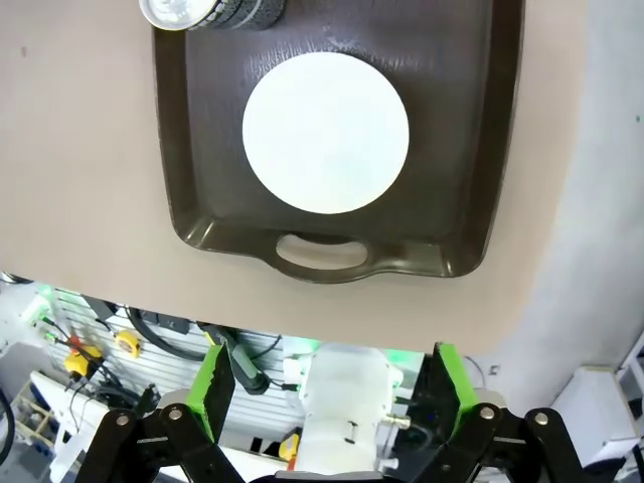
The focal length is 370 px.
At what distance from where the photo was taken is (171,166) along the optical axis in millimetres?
305

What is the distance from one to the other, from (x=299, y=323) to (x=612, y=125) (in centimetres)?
124.0

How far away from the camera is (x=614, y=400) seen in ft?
4.192

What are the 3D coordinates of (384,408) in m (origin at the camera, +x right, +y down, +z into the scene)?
(0.090, 0.246, 0.527)

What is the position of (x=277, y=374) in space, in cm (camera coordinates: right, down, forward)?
(-9.7, 24.5, 68.3)

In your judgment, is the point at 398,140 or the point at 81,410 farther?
the point at 81,410

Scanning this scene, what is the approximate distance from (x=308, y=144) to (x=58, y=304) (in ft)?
2.705

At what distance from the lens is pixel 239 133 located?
0.301m

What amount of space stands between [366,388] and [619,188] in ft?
4.006

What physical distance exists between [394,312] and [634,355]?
1916 mm

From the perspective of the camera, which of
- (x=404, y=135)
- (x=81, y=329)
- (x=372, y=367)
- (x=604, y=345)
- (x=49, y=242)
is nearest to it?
(x=404, y=135)

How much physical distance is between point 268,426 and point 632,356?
73.60 inches

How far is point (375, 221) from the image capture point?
323 millimetres

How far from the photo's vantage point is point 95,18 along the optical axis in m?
0.259

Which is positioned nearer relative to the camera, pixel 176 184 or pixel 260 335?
pixel 176 184

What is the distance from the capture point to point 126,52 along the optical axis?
0.276 m

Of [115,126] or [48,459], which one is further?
[48,459]

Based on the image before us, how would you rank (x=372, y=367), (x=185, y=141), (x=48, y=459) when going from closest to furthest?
(x=185, y=141) < (x=372, y=367) < (x=48, y=459)

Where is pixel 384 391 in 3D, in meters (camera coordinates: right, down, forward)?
(0.091, 0.223, 0.538)

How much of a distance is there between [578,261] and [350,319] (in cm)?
127.8

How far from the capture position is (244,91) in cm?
28.1

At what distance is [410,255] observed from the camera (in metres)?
0.323

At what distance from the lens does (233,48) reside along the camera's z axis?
0.263m
